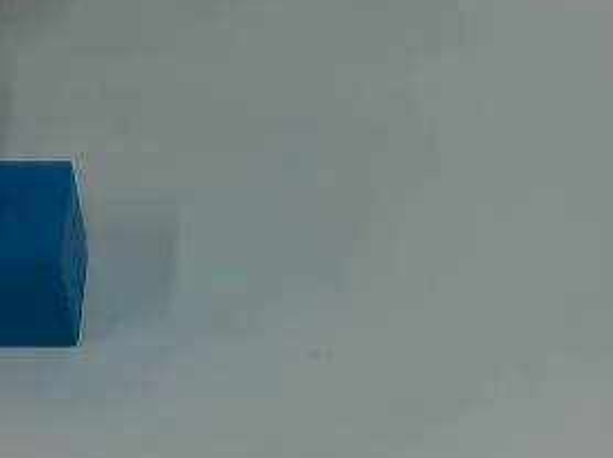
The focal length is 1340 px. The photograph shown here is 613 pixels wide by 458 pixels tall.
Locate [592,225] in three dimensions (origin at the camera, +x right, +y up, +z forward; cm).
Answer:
(11.4, 0.1, 54.3)

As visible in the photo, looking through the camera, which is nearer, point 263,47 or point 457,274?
point 457,274

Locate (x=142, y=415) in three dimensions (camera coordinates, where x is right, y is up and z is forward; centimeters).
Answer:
(-5.9, -6.7, 47.5)

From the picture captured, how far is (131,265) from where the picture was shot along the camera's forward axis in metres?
0.526

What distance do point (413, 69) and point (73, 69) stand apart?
152 millimetres

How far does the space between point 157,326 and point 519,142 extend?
179 mm

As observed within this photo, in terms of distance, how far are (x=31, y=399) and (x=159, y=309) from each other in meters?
0.061

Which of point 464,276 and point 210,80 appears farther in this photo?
point 210,80

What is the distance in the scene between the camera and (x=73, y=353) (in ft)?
1.621

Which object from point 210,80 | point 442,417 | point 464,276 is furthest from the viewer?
point 210,80

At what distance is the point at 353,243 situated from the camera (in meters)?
0.535

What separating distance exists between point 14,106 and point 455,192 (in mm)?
195

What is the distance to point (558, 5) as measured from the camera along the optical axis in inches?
25.26

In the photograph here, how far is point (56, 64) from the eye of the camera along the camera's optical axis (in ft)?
2.001

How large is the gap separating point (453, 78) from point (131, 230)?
165 mm

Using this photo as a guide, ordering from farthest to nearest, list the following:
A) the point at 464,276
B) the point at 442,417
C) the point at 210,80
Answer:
the point at 210,80, the point at 464,276, the point at 442,417

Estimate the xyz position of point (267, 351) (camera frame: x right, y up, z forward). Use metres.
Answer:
(-0.014, -0.045, 0.496)

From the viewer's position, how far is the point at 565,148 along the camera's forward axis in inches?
22.57

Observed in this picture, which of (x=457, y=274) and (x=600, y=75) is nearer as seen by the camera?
(x=457, y=274)

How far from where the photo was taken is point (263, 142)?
1.887 feet

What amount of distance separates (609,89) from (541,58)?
0.114 ft

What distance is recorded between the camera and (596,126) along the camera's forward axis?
58.3cm

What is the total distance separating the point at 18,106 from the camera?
1.936 feet
